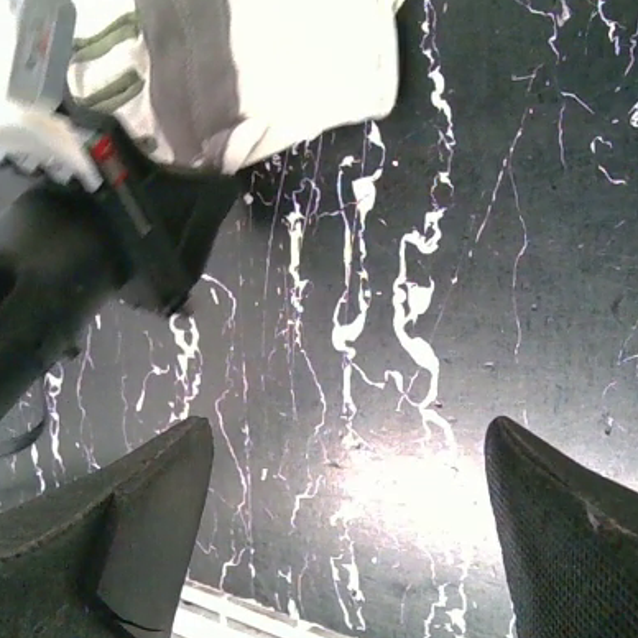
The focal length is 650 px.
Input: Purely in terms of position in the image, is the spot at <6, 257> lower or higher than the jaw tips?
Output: Higher.
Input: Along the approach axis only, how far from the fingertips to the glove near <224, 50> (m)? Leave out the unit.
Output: 0.271
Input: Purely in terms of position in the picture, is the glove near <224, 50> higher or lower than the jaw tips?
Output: Higher.
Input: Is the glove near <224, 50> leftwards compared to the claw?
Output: Yes.
